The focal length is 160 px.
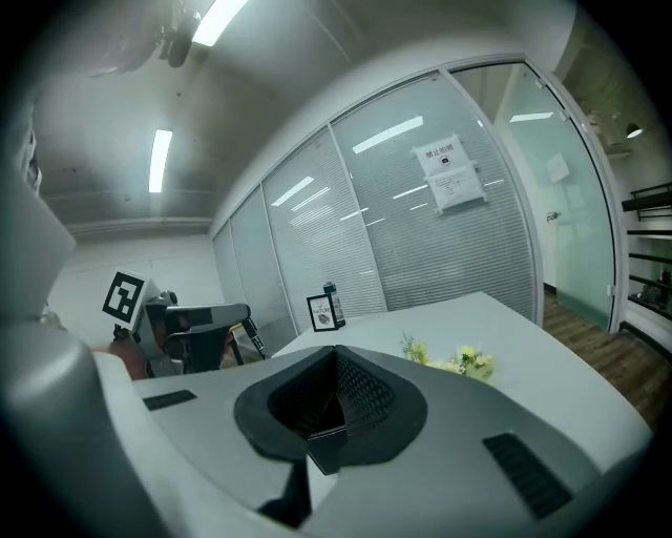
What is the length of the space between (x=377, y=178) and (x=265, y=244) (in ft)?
4.902

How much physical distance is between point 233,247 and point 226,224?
0.531 metres

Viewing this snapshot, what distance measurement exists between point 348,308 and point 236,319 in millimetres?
1210

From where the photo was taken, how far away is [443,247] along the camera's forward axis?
2.956 ft

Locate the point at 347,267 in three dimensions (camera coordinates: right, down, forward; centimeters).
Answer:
(9.0, -0.8, 129.2)

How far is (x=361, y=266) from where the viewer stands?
1.220 meters

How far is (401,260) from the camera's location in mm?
1060

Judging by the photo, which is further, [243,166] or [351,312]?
[243,166]

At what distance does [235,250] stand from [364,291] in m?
2.283

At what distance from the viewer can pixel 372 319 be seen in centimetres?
82.4

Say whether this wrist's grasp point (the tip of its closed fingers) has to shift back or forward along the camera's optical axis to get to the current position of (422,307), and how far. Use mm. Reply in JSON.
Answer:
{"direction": "forward", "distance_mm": 655}

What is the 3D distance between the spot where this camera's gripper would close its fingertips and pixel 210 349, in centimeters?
19.1

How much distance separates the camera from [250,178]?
191.8cm

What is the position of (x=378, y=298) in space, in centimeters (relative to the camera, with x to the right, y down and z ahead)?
(32.5, 23.3, 117.8)

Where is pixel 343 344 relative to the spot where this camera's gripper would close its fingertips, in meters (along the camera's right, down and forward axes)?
(0.040, 0.268, 0.528)

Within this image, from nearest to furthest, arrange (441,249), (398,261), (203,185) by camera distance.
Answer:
(441,249) < (398,261) < (203,185)

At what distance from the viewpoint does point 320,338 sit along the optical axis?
0.755 m

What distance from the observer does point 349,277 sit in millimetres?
1295

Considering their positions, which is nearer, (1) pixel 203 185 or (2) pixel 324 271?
(2) pixel 324 271

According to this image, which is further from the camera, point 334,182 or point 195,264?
point 195,264

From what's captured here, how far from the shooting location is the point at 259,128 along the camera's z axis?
5.597 feet

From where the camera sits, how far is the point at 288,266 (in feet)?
5.547

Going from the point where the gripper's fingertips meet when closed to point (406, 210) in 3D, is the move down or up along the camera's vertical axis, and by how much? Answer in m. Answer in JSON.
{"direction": "up", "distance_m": 0.446}

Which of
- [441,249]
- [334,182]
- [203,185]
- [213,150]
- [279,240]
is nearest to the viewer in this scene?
[441,249]

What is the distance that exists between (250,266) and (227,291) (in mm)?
1307

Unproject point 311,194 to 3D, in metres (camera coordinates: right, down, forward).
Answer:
(-0.230, -0.688, 1.396)

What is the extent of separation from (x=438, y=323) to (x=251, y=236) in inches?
90.02
